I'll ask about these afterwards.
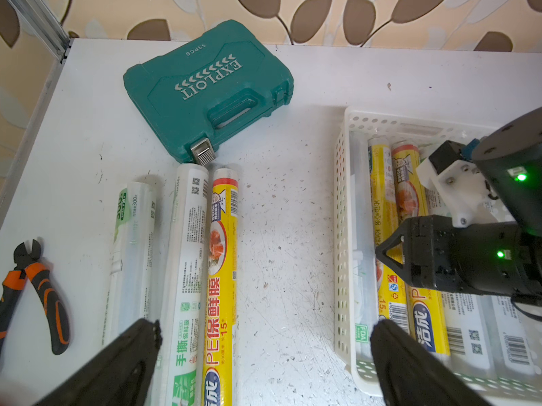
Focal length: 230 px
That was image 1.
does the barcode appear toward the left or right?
Right.

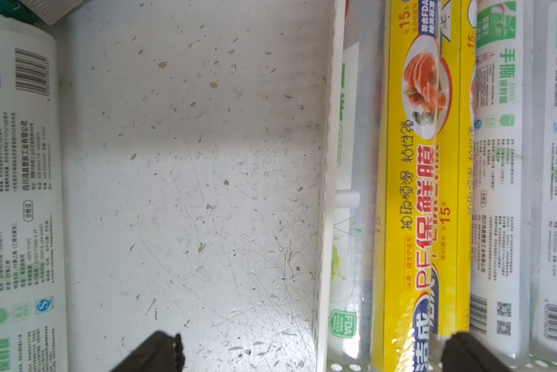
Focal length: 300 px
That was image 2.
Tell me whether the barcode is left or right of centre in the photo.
Left.

